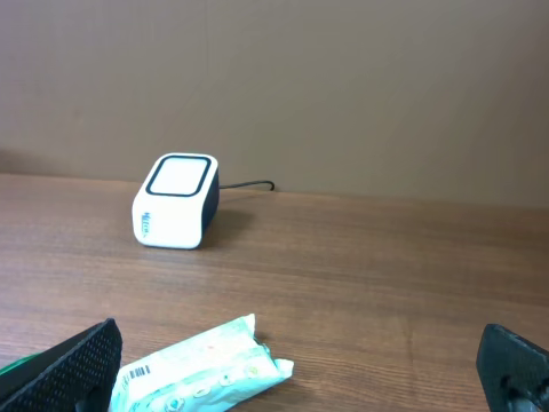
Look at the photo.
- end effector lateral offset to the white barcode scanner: 15.2 centimeters to the left
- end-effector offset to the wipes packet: 6.1 centimeters to the left, 14.6 centimeters down and 11.9 centimeters forward
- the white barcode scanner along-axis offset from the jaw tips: 34.4 centimeters
